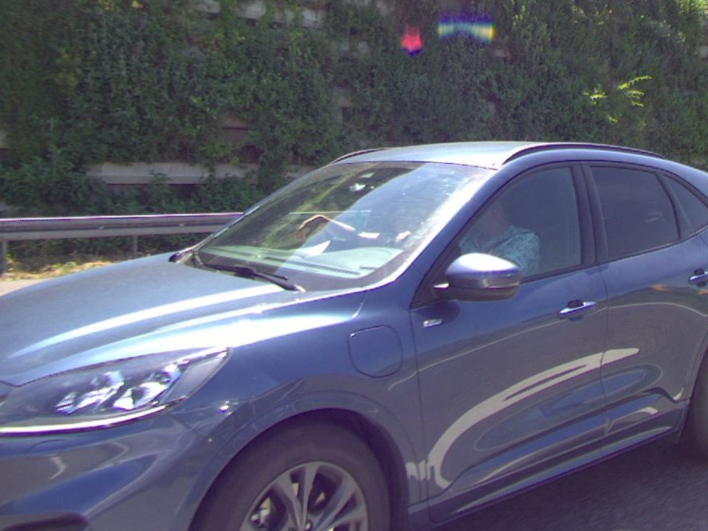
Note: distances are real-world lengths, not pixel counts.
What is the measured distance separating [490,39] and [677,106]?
9772 millimetres

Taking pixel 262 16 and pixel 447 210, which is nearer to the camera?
pixel 447 210

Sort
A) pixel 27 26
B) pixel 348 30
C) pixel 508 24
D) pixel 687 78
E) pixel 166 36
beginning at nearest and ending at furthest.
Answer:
pixel 27 26
pixel 166 36
pixel 348 30
pixel 508 24
pixel 687 78

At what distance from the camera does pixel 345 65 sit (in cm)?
1916

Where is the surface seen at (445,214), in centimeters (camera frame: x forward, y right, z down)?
(398, 47, -25)

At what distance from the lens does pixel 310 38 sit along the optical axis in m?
18.4

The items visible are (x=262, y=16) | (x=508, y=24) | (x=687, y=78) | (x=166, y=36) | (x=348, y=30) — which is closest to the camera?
(x=166, y=36)

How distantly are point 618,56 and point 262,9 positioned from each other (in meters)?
13.9

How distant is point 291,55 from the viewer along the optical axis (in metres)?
18.3

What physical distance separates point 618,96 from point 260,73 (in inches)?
532

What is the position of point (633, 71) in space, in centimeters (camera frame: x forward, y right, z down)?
(2660, 977, -648)

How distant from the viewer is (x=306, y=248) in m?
4.10

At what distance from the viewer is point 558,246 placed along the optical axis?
388 centimetres

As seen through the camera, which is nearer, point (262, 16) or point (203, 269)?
point (203, 269)

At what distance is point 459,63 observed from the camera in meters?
21.3

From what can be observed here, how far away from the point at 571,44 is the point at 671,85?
595cm

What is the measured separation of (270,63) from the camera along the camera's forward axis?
17675 mm

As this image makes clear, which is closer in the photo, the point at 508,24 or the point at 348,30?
the point at 348,30

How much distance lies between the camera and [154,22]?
54.2ft

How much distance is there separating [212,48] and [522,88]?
969cm

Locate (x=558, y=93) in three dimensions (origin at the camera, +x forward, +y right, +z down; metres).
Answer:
(23.52, 6.26, -5.03)

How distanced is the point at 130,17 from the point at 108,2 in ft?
1.61

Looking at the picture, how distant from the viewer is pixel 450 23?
21.4m
